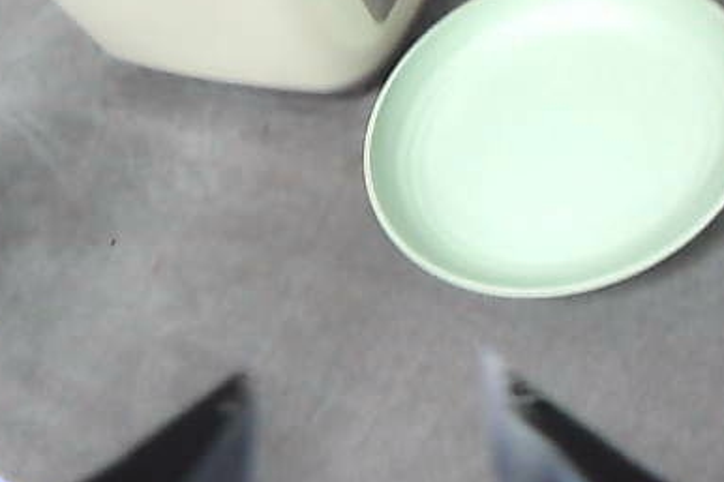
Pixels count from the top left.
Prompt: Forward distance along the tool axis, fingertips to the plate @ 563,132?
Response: Still 30.0 centimeters.

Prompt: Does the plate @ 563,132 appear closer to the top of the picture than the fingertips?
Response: Yes.

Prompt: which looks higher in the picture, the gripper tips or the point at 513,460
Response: In the picture, the gripper tips appear higher than the point at 513,460.

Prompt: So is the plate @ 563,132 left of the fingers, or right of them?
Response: Hmm, right.

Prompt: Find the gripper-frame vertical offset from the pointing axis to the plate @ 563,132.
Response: The gripper should go 3.7 centimeters down.

